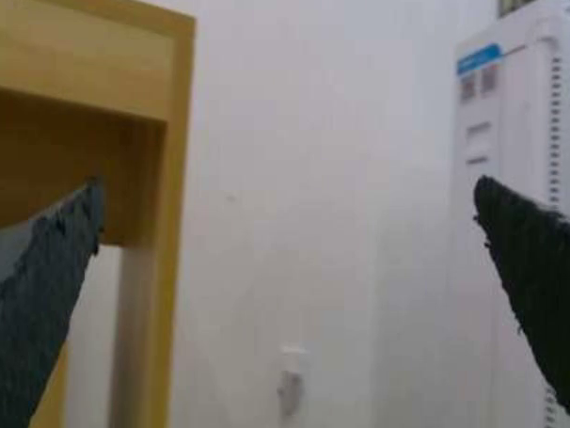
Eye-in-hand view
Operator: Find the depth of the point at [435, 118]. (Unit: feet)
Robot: 5.4
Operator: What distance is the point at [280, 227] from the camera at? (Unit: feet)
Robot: 4.5
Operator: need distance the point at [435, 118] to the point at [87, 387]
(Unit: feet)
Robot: 4.2
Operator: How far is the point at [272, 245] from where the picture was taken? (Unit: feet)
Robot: 4.5
